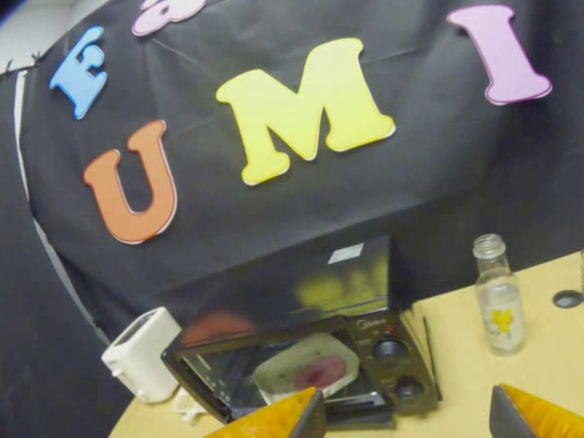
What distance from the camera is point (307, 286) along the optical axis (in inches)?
17.02

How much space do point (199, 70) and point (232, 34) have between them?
0.12 metres

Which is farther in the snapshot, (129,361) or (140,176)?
(140,176)

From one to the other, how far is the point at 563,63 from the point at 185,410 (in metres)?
1.16

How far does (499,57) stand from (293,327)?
0.70m

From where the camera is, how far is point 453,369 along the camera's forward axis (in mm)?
372

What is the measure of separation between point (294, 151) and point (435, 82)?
340 millimetres

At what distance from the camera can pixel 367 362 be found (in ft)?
1.00

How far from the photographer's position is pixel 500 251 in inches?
12.95

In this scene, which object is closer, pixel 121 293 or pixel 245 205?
pixel 245 205

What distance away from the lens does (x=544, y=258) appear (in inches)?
22.97

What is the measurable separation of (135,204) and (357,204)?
0.59m

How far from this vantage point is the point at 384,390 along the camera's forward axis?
1.033ft

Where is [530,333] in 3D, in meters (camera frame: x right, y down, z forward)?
(0.335, 0.183, 0.359)

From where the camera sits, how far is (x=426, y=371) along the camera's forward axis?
289mm

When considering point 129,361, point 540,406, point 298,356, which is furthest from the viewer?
point 129,361

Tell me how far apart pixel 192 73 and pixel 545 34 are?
0.84m

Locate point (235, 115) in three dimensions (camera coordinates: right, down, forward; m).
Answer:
(-0.146, -0.273, 0.741)

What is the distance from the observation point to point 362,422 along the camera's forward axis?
0.33m

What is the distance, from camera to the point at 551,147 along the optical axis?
1.765 ft

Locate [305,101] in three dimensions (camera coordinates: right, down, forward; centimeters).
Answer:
(1.2, -29.0, 69.0)

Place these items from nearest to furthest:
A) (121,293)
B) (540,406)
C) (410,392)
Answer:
(540,406), (410,392), (121,293)
